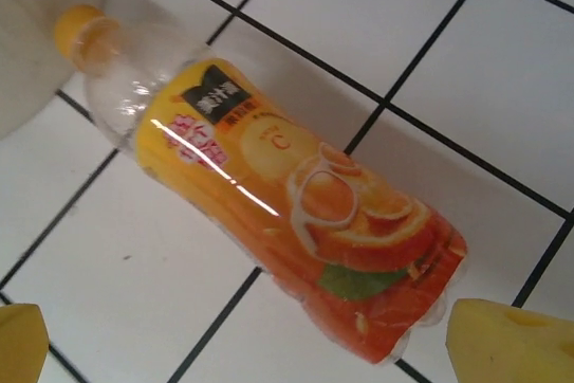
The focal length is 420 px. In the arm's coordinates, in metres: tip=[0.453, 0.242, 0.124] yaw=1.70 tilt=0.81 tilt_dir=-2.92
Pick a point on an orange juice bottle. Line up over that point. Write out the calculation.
Orange juice bottle: pixel (367, 256)
Where the gripper would land: (267, 321)
Error right in the picture ~ 0.036 m
Error up in the picture ~ 0.021 m
Picture right, in the arm's axes = (cos(yaw), sin(yaw)) = (cos(1.70), sin(1.70)) = (-0.129, 0.992)
Picture up, in the arm's axes = (-sin(yaw), cos(yaw)) = (-0.992, -0.129)
Move = error right * picture right + error up * picture up = 0.036 * (-0.129, 0.992) + 0.021 * (-0.992, -0.129) = (-0.025, 0.033) m
New position = tip + move = (0.453, 0.242) + (-0.025, 0.033) = (0.428, 0.275) m
Length of the move = sqrt((-0.025)**2 + 0.033**2) = 0.041 m
Lined up already (within 0.02 m)? 0.041 >= 0.02, so no
